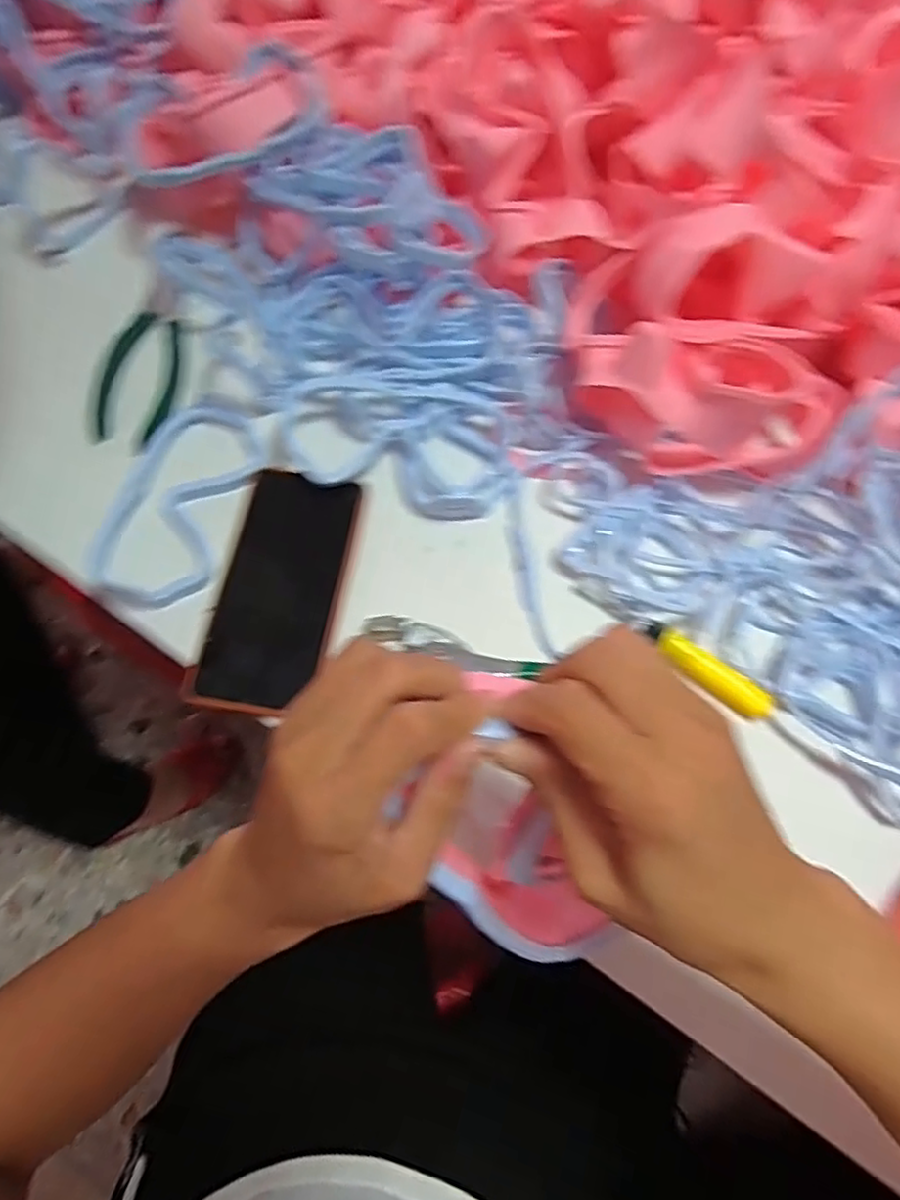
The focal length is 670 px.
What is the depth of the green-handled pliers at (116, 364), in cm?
48.3
